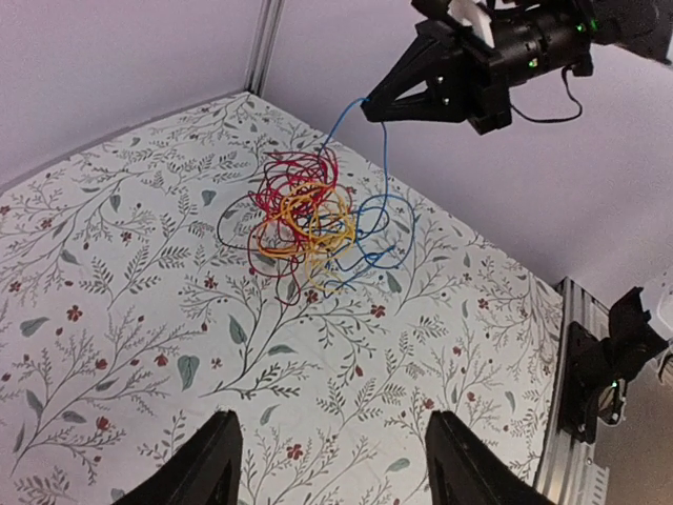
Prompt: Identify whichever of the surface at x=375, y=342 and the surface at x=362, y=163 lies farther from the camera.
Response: surface at x=362, y=163

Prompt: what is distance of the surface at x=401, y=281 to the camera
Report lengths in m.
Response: 0.431

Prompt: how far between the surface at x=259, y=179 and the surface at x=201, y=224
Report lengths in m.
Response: 0.120

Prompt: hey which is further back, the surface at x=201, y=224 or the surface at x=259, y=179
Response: surface at x=259, y=179

